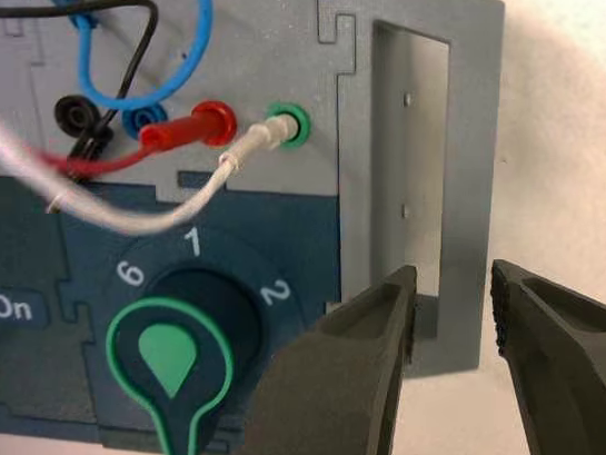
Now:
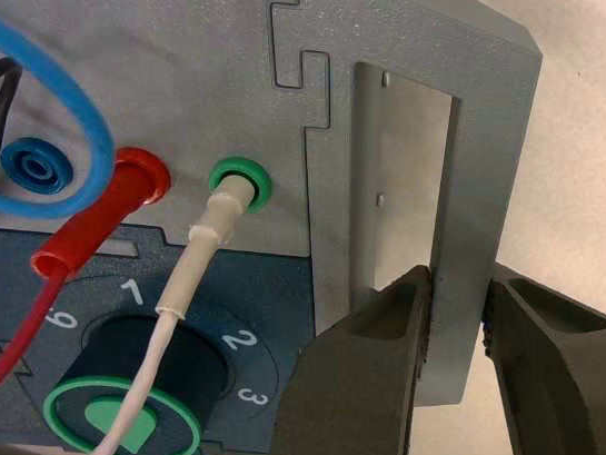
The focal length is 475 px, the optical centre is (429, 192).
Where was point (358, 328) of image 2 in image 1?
on the gripper
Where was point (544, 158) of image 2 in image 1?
[580, 234]
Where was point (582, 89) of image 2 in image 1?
out of view
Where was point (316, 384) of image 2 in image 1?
on the gripper
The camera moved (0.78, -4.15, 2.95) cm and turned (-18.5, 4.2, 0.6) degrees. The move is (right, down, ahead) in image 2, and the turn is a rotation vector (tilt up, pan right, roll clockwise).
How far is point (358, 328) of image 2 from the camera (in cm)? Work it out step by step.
Match in image 1: it moves with the camera, so can't triangulate
Depth by eye ≈ 9.0 cm
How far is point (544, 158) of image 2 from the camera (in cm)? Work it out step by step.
Match in image 1: (580, 234)
Lens distortion: small
Corrected for the turn = (580, 234) rotated by (18.5, -4.2, -0.6) degrees = (545, 78)
Parallax in y = 78 − 158 = -80 px
Pixels from centre = 78 − 192 = -114 px
Depth = (focal length × move down − pixels from centre × move ahead) ÷ parallax = (475 × (-4.15) − (-114) × 2.95) ÷ (-80) = (-1971.25 − (-336.3)) ÷ (-80) = -1634.95 ÷ (-80) = 20.4 cm
